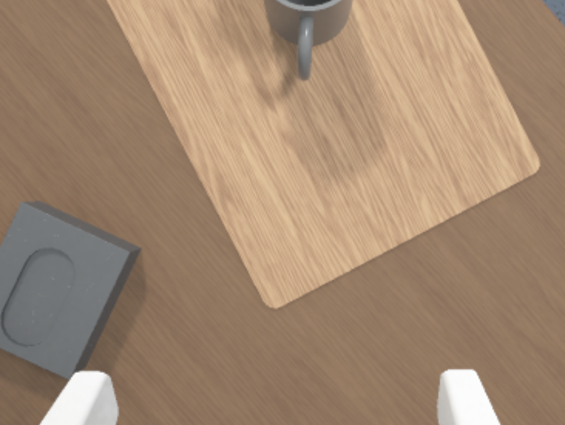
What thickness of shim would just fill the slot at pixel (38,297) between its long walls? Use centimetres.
3.9
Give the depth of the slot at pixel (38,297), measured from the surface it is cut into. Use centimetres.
0.5
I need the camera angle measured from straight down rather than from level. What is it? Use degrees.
3
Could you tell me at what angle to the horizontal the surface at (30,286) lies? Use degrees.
0
